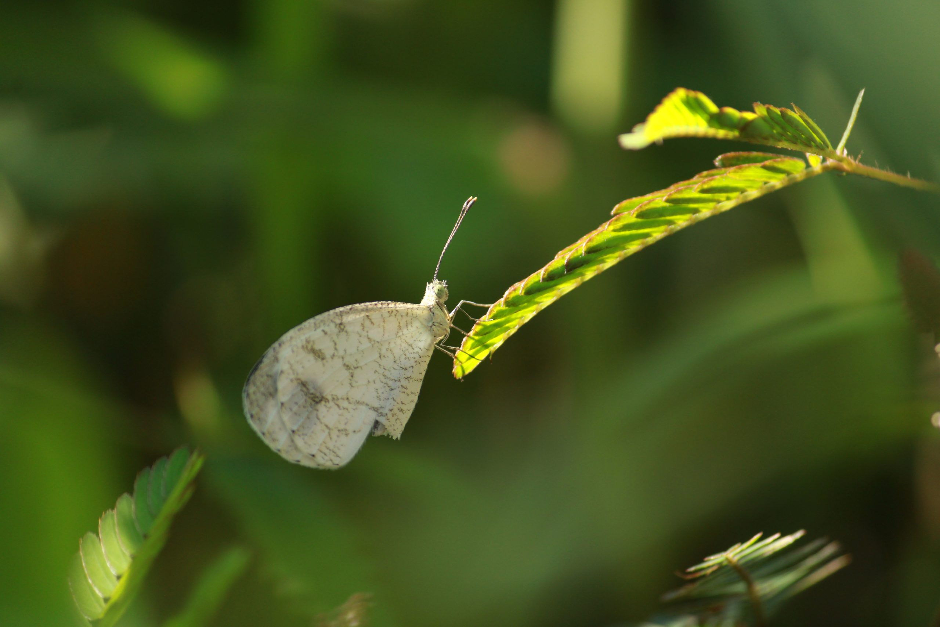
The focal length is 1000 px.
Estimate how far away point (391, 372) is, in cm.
8.6
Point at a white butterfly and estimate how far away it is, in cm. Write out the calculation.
Pixel: (347, 374)
Opposite edges: (264, 440), (475, 201)
Size in the image = sqrt((475 - 264)^2 + (440 - 201)^2) = 319 px
Actual size ≈ 2.7 cm
Distance from the camera = focal length * actual size / size in the image = 1000 * 2.7 / 319 = 8.5 cm
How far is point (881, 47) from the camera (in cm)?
8.2
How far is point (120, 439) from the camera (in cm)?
9.9
